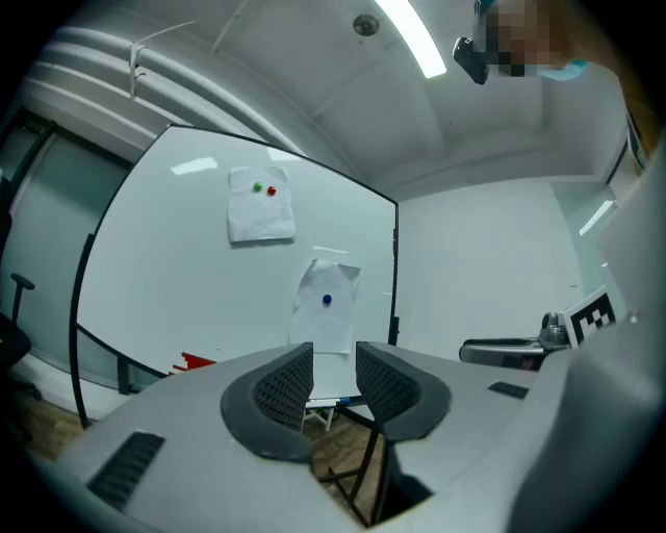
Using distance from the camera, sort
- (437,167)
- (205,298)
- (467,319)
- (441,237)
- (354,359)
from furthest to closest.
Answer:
(437,167) > (441,237) > (467,319) > (354,359) > (205,298)

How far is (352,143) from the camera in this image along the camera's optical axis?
6.078ft

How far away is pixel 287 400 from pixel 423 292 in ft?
4.963

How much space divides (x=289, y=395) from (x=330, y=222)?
0.550 metres

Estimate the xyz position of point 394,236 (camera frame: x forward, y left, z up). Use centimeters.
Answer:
(70.3, -28.3, 13.6)

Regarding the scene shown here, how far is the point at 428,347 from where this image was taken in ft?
3.656

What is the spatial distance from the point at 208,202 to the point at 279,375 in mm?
567

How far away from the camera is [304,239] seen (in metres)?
0.515

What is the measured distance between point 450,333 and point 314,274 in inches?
49.11

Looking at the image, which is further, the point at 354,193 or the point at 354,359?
the point at 354,193

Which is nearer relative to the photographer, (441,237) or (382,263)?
(382,263)

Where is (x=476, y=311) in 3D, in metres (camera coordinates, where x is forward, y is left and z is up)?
(0.961, -1.113, -0.363)

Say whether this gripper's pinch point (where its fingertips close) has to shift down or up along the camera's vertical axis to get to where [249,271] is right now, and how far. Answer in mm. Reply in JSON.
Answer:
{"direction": "up", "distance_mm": 38}

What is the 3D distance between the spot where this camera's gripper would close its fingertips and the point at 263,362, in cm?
5.9

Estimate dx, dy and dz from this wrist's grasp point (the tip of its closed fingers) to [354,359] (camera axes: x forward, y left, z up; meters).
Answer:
(0.380, -0.060, -0.270)

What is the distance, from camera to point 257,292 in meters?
0.421

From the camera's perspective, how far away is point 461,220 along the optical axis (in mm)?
1281

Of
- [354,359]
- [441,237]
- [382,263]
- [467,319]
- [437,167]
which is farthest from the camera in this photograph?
[437,167]

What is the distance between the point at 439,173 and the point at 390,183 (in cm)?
73.3

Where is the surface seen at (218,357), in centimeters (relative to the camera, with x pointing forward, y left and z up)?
(33.4, 31.8, -25.1)

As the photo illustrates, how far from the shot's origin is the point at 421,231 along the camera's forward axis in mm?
1543

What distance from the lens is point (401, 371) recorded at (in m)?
0.067

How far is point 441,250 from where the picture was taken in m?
1.333

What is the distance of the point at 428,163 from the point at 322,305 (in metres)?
2.461

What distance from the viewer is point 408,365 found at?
7.0 centimetres

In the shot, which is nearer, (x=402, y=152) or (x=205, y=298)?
(x=205, y=298)

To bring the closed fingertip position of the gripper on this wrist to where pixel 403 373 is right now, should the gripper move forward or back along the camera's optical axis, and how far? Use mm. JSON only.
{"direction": "back", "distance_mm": 45}
